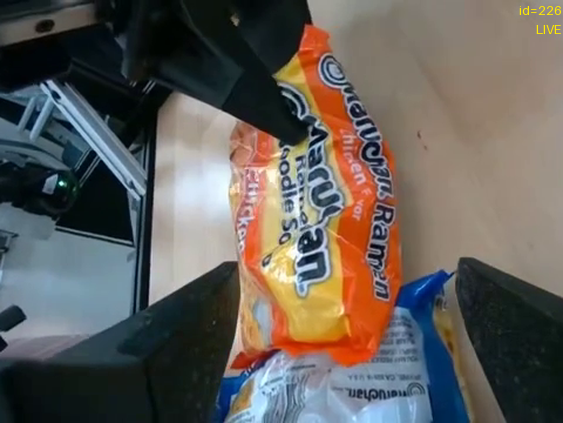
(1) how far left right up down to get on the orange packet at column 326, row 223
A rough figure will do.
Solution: left by 6 mm / up by 4 mm
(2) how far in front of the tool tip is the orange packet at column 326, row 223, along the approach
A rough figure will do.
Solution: around 29 mm
